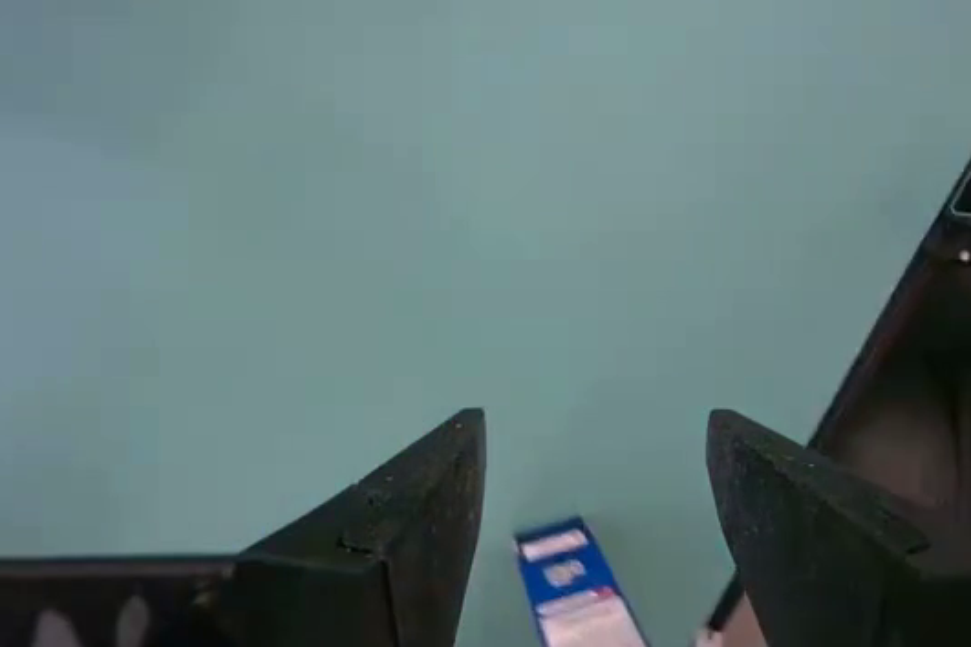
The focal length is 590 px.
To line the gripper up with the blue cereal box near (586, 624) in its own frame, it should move 0.8 centimetres to the right and 15.3 centimetres down.
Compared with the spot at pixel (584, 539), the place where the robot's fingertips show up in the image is higher.
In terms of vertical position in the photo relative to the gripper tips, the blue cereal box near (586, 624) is further down.
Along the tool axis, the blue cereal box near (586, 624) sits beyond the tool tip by 10.2 centimetres.
